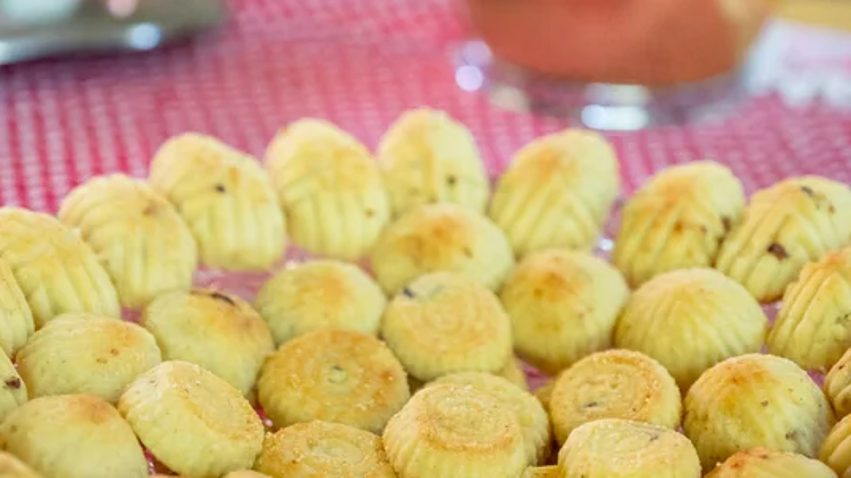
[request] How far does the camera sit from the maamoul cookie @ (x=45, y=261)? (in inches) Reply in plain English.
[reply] It's roughly 22.4 inches from the lens.
